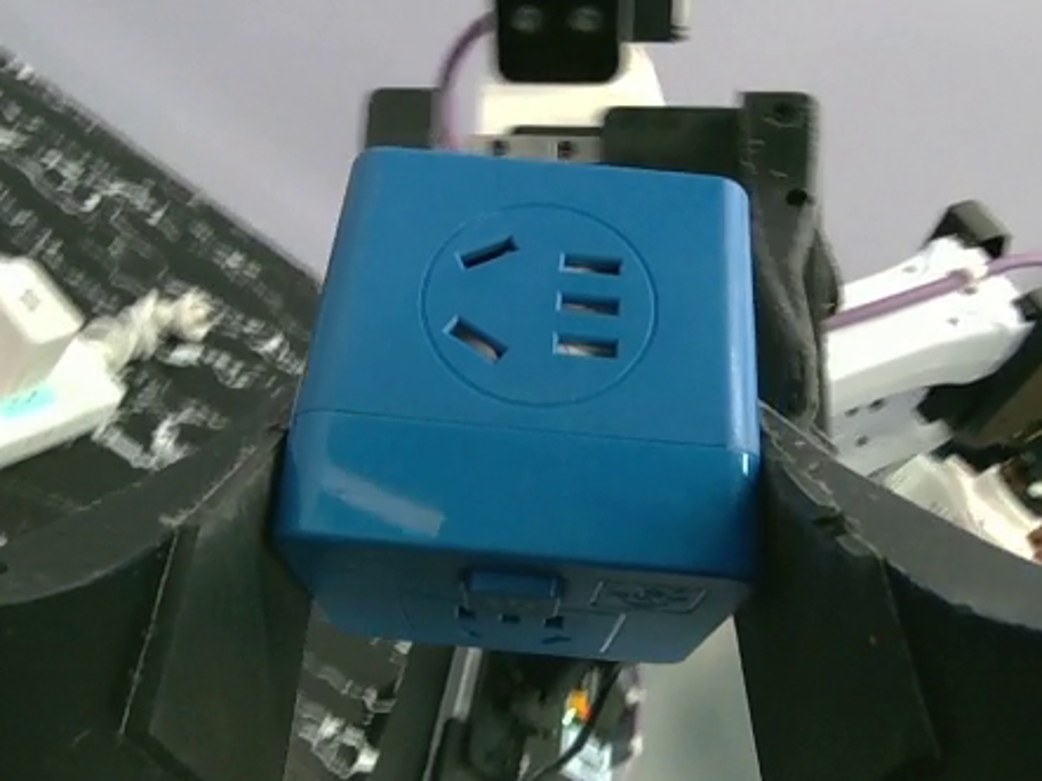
(1) Across, is the blue cube-shaped plug bigger than 1.6 inches?
Solution: Yes
(2) What's the depth of the blue cube-shaped plug in this frame? Roughly is fine. Reply in plain English.
Solution: 4 inches or so.
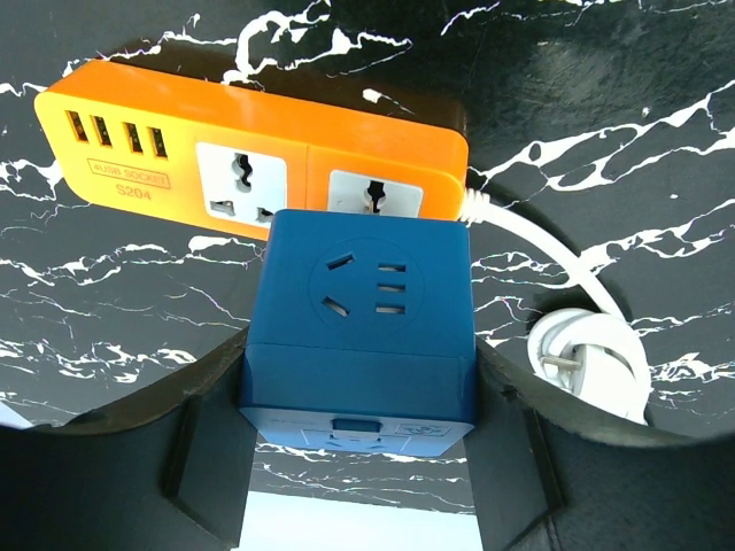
(3) Across, is the orange power strip bigger than 1.5 inches?
Solution: Yes
(4) What's the depth of the blue cube-shaped plug in this frame? Roughly is fine. Reply in plain English.
Solution: 4 inches or so.
